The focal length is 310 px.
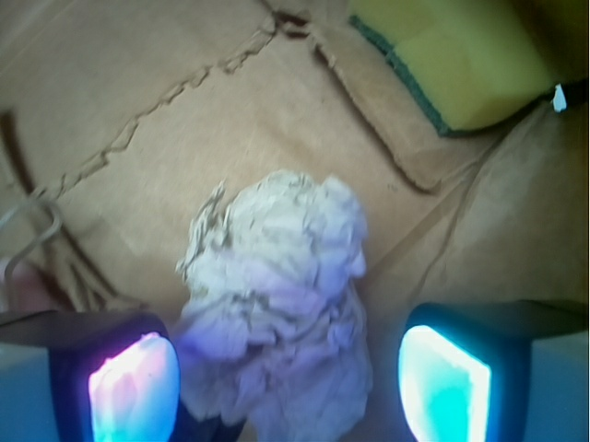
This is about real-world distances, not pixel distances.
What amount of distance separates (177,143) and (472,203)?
0.104m

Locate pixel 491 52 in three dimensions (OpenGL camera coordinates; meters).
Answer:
(0.060, 0.049, -0.081)

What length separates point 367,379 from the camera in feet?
0.281

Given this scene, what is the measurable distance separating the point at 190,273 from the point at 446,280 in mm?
83

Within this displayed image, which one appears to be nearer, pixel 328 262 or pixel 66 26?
pixel 328 262

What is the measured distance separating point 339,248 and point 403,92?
0.229 ft

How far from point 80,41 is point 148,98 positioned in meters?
0.037

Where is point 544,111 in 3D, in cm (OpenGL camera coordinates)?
(9.2, 4.0, -9.7)

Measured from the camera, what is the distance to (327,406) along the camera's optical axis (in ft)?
0.264

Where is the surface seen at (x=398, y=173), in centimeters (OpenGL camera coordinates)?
(4.2, 1.8, -10.7)

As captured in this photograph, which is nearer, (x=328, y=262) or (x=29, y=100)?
(x=328, y=262)

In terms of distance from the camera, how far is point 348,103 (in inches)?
4.18

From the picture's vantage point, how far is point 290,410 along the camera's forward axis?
7.7 cm

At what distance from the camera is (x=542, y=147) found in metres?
0.098

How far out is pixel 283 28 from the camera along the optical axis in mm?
105

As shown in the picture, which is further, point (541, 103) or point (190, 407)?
point (541, 103)

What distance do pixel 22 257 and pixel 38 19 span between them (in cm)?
9.3

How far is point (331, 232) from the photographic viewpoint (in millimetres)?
63

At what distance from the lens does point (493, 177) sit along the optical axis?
10.2 cm

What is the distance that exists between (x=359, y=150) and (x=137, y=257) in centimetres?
8.4

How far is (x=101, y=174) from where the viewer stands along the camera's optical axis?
3.97 inches
